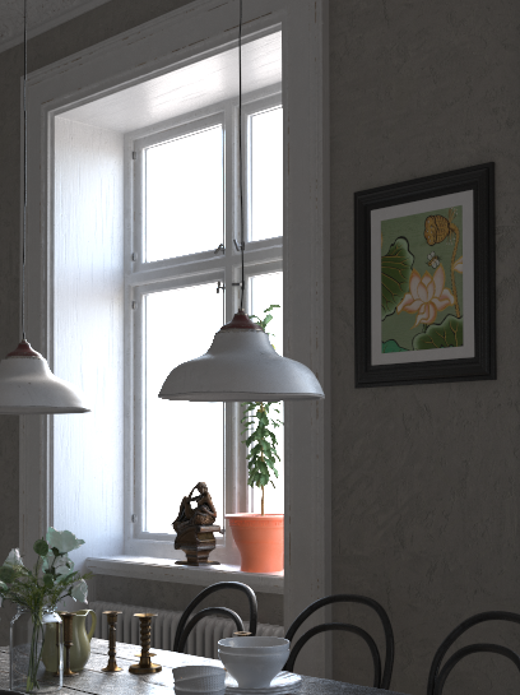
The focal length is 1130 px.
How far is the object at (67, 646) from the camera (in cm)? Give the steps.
Opposite edges: (66, 611), (70, 675)
Real span ≈ 17.6 cm
Apparent span = √((70 - 66)² + (675 - 611)²) = 64 px
Distance from the camera = focal length × real span / apparent span = 1130 × 17.6 / 64 = 310.8 cm
